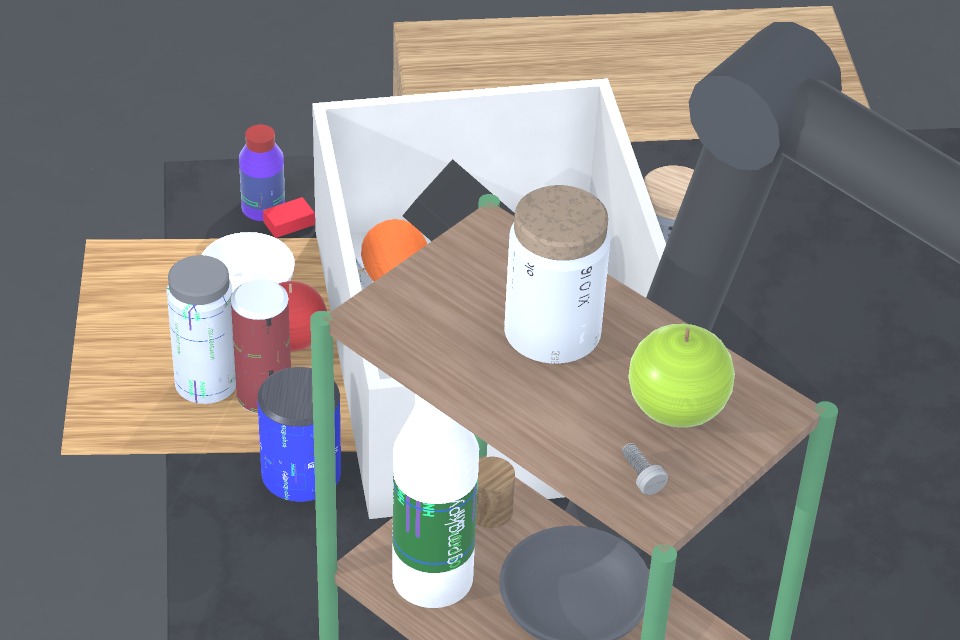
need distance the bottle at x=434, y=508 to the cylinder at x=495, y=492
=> About 0.11 m, straight-line.
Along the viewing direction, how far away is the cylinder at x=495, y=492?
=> The cylinder at x=495, y=492 sits about 1.66 m away.
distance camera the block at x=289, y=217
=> The camera is 2.31 m from the block at x=289, y=217.
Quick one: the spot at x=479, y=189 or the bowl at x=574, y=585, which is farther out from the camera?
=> The farther one is the spot at x=479, y=189.
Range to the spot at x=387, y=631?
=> I'd estimate 1.95 m.
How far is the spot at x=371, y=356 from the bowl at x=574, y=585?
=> It comes to 0.29 m.
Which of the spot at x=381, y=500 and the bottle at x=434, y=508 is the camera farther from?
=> Probably the spot at x=381, y=500.
